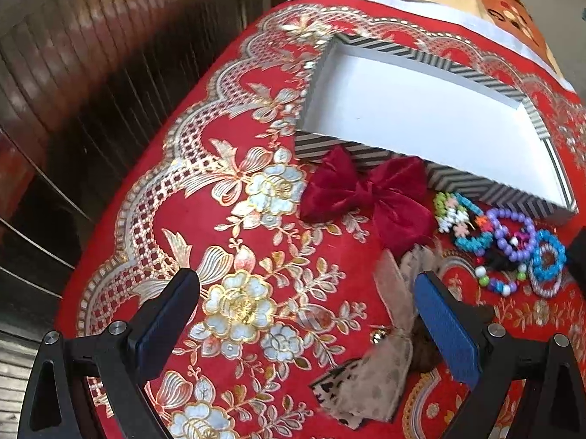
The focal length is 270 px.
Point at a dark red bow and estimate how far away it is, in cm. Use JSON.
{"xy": [392, 189], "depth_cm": 20.3}
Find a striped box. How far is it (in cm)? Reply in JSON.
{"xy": [310, 145], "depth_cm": 22.4}
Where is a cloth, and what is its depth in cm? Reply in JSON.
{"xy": [194, 205], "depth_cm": 21.9}
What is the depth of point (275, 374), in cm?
15.4
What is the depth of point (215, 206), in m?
0.219
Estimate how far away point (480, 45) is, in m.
0.370
